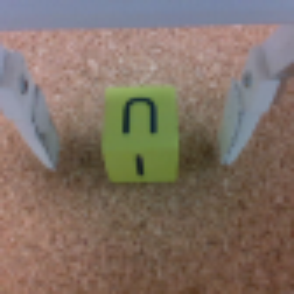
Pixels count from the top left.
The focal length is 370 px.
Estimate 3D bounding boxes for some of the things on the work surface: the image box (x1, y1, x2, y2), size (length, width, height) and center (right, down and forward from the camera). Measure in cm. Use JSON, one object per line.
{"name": "yellow-green cube", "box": [102, 88, 178, 182], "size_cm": [3.8, 3.5, 3.5], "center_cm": [-0.4, -0.5, 18.3]}

